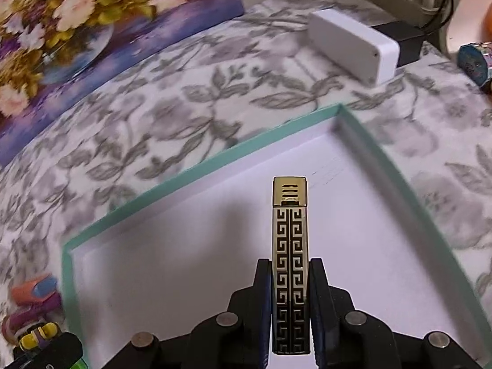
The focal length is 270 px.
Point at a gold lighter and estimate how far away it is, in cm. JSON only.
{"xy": [291, 261], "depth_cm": 11.3}
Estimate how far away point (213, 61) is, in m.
0.309
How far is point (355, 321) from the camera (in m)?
0.076
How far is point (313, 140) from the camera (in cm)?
23.0
